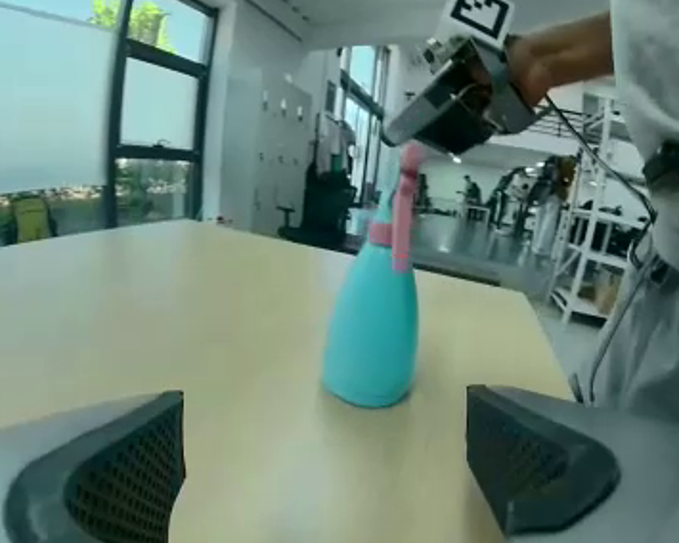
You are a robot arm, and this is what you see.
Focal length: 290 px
Measured in 3D, the distance from point column 125, row 213 to point column 180, row 186 is 2 ft.
distance from point column 404, row 27 to point column 219, row 134 is roughly 7 ft
Point column 301, row 35 is at a depth of 9 ft.
A straight line from point column 259, row 12 to point column 324, row 142 would be 6 ft long.
Point column 324, row 142 lies at roughly 12 ft from the camera.
Of the pair point column 219, row 134 and point column 125, row 213, the one farther out is point column 219, row 134.
Point column 259, row 12 is at a depth of 7 ft.
The distance from the camera to point column 404, row 27 is 8 ft.
